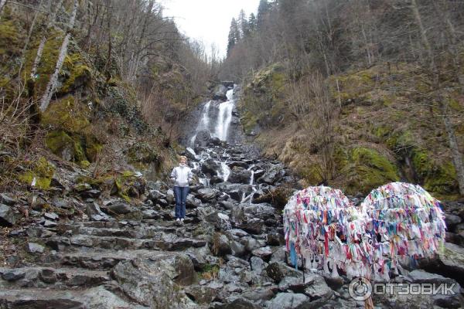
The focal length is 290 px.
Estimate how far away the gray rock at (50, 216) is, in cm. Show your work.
Edges: (43, 215), (58, 216)
Actual size ≈ 25.1 cm
Size in the image = √((58 − 43)² + (216 − 215)²) = 15 px
Distance from the camera = focal length × actual size / size in the image = 290 × 25.1 / 15 = 485.3 cm
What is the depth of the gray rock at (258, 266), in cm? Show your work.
Edges: (257, 256), (257, 274)
Actual size ≈ 31.4 cm
Size in the image = 274 − 256 = 18 px
Distance from the camera = focal length × actual size / size in the image = 290 × 31.4 / 18 = 505.9 cm
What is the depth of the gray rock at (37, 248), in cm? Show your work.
Edges: (27, 246), (44, 248)
Actual size ≈ 23.0 cm
Size in the image = √((44 − 27)² + (248 − 246)²) = 17 px
Distance from the camera = focal length × actual size / size in the image = 290 × 23.0 / 17 = 392.4 cm
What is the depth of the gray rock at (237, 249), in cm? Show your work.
Edges: (237, 241), (237, 256)
Actual size ≈ 29.5 cm
Size in the image = 256 − 241 = 15 px
Distance from the camera = focal length × actual size / size in the image = 290 × 29.5 / 15 = 570.3 cm
